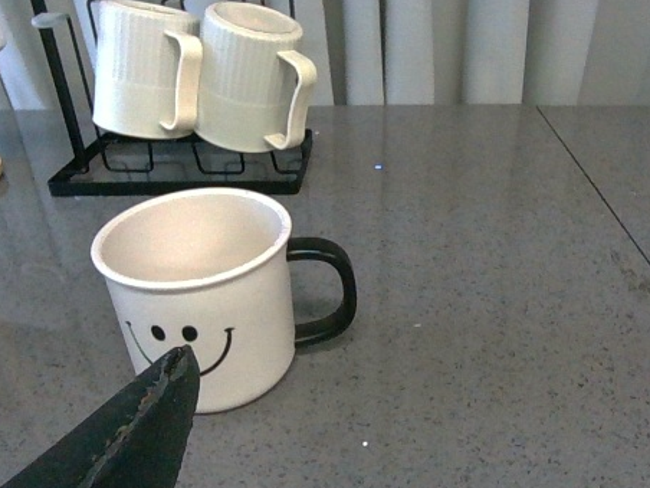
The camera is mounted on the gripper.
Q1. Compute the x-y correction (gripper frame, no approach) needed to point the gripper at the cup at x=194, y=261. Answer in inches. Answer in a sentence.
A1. To center the cup at x=194, y=261 on the tool axis, the gripper moves 4.2in to the left and 4.3in down.

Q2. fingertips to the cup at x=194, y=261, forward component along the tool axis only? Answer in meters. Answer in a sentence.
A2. The approach depth from the fingertips to the cup at x=194, y=261 is about 0.198m.

